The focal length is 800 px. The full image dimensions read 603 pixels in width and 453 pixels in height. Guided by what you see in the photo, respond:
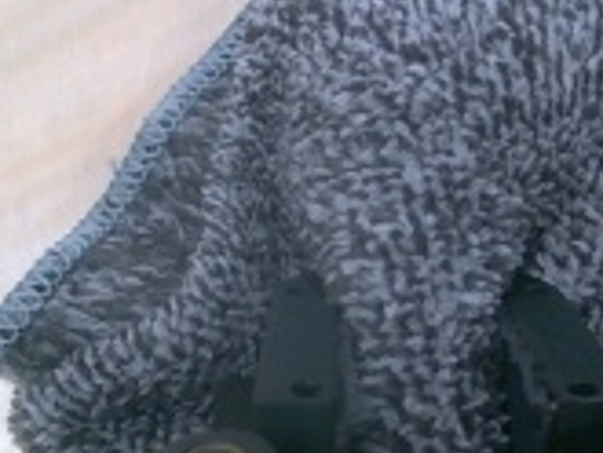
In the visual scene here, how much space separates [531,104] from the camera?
0.297 feet

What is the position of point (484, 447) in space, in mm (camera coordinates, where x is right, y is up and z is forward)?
(18, -22, 76)

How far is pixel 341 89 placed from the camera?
9.3 cm

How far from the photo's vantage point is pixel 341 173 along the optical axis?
0.089m

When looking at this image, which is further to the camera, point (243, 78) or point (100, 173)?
point (100, 173)

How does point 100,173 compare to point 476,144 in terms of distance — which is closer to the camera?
point 476,144

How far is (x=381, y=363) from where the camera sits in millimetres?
79

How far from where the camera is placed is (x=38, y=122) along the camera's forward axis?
0.458 ft

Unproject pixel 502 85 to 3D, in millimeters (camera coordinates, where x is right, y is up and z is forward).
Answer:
(23, 16, 91)

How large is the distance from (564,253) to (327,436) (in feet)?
0.126

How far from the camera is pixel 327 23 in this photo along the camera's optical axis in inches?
3.83

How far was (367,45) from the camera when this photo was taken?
0.095m

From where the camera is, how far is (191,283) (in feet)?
0.309

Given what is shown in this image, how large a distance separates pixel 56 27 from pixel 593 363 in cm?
11.2

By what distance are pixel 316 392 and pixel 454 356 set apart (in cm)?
1.6

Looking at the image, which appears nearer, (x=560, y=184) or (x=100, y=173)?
(x=560, y=184)

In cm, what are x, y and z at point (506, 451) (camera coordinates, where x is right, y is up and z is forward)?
(2.0, -2.2, 7.6)

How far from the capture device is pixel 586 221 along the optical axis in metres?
0.091

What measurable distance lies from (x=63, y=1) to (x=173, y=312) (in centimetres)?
7.8
